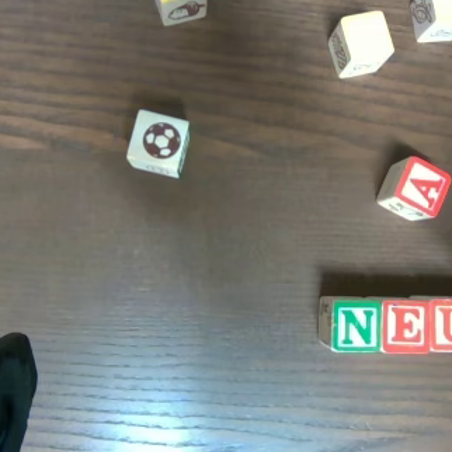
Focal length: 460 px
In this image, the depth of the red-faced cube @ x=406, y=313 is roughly 27cm.
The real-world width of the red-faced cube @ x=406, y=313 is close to 3cm.
